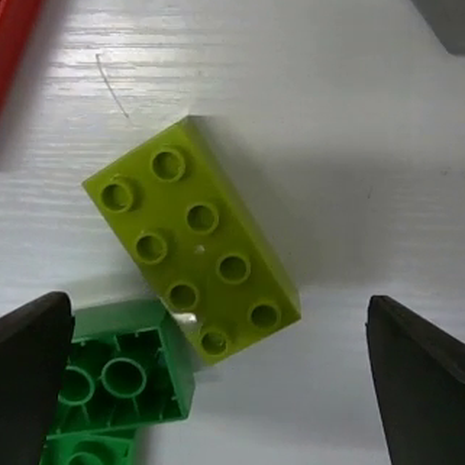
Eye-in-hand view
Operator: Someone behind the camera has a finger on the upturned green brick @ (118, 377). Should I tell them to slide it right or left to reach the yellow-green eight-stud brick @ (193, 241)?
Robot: right
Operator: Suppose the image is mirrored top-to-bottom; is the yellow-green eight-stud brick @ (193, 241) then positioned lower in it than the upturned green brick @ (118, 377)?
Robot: yes
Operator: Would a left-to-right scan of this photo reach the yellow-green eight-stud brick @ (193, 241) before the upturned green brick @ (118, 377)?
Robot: no
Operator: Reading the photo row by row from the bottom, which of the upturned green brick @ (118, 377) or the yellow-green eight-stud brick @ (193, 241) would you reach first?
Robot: the upturned green brick
